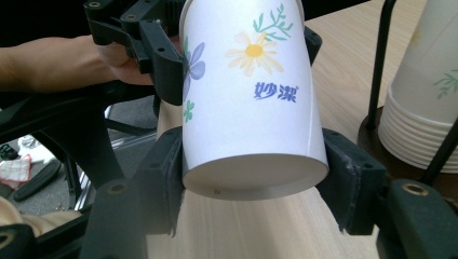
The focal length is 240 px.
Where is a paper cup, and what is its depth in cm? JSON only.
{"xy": [255, 154], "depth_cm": 6.1}
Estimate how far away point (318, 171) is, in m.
0.075
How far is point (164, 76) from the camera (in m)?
0.097
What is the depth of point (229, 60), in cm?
6.8
